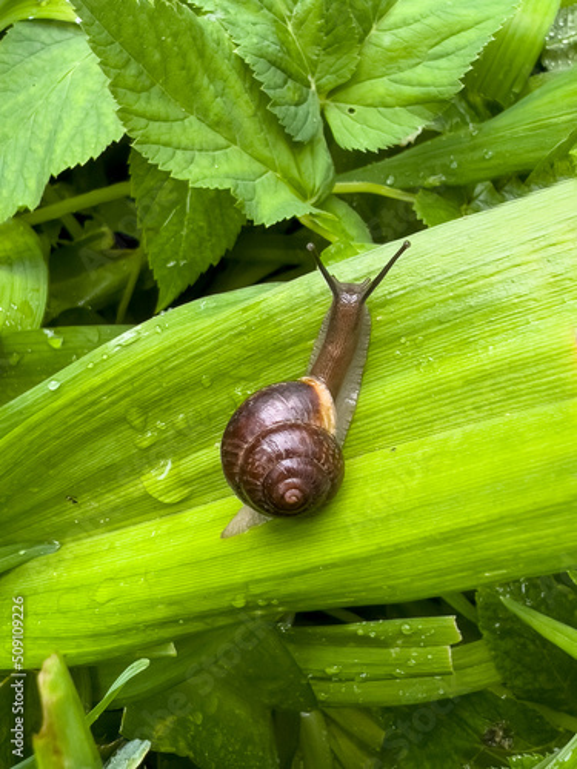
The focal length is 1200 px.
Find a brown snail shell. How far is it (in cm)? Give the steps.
Position in the image: (283, 449)
Edge pixels: (271, 514), (297, 380)
Apparent size = sqrt((297 - 271)^2 + (514 - 380)^2) = 136 px
Real size: about 2.1 cm
Depth = focal length * real size / apparent size = 1200 * 2.1 / 136 = 18.5 cm
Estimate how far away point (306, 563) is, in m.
0.19
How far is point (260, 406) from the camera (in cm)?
19.0
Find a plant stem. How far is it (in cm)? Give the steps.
Position in the image: (77, 203)
Edge pixels: (20, 220), (130, 186)
Apparent size = sqrt((130 - 20)^2 + (220 - 186)^2) = 115 px
Real size: about 2.2 cm
Depth = focal length * real size / apparent size = 1200 * 2.2 / 115 = 23.0 cm
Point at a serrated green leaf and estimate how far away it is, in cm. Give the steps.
Position in the image: (180, 226)
Edge pixels: (136, 153), (197, 277)
Apparent size = sqrt((197 - 136)^2 + (277 - 153)^2) = 138 px
Real size: about 2.5 cm
Depth = focal length * real size / apparent size = 1200 * 2.5 / 138 = 21.7 cm
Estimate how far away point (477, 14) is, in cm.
20.5
